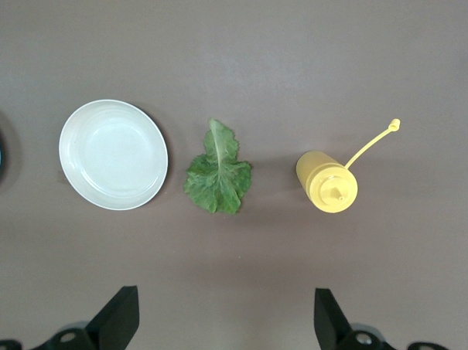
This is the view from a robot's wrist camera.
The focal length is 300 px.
Gripper needs to go left or right to reach the yellow squeeze bottle seen at (329, 183)?
=> Right.
The lettuce leaf seen at (217, 183) — how much sideways and how much up or down to line up?
=> Left 4.3 centimeters and up 2.1 centimeters.
Along the direction of approach, how far does the yellow squeeze bottle seen at (329, 183) lie ahead of the tips?
=> 21.6 centimeters.
In the wrist-mounted camera's picture, how far above or below the tool's aim does the yellow squeeze bottle seen at (329, 183) appear?
=> Up 3.9 centimeters.
